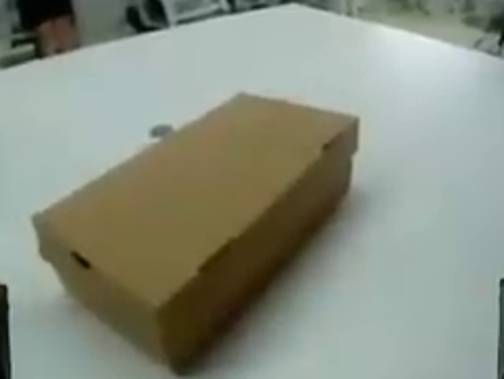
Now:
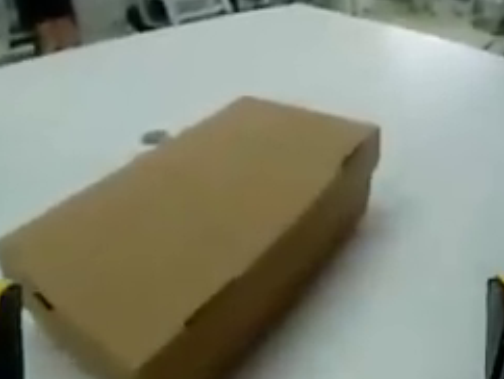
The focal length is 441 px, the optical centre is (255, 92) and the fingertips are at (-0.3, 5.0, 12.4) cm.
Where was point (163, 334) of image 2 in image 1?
[180, 277]
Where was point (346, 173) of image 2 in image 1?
[328, 156]
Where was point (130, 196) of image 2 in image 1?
[142, 179]
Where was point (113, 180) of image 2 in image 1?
[126, 167]
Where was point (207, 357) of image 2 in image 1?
[212, 304]
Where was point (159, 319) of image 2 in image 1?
[174, 269]
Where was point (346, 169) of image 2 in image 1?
[328, 153]
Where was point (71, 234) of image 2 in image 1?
[97, 209]
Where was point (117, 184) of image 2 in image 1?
[130, 170]
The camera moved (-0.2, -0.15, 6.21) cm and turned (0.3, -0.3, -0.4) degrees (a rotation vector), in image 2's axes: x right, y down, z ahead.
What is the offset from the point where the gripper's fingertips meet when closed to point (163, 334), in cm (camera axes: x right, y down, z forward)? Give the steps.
Match in image 1: (180, 277)
Lens distortion: too large to triangulate
Depth by eye: about 19.4 cm
Right of the camera: about -4.6 cm
Down from the camera: about 12.1 cm
From the fingertips = (right, down, depth) - fingertips = (-4.6, 12.1, 19.4) - (-0.3, 5.0, 12.4) = (-4.3, 7.1, 7.0) cm
Is that point where the fingertips would close? no
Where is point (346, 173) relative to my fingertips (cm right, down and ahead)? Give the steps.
Match in image 1: (328, 156)
Lens distortion: small
Corrected for the turn = (328, 156) rotated by (-0.3, 0.3, 0.4) degrees = (330, 159)
Disparity in x = 330 - 346 = -16 px
Pixels from centre = 330 - 255 = 75 px
Depth = (focal length * move right - pixels from centre * move ahead) / disparity = (441 * (-0.2) - 75 * 6.21) / (-16) = (-88.2 - 465.75) / (-16) = -553.95 / (-16) = 34.6 cm
Right of the camera: about 7.4 cm
Down from the camera: about 6.5 cm
From the fingertips = (right, down, depth) - fingertips = (7.4, 6.5, 34.6) - (-0.3, 5.0, 12.4) = (7.7, 1.5, 22.2) cm
Is that point where the fingertips would close? no
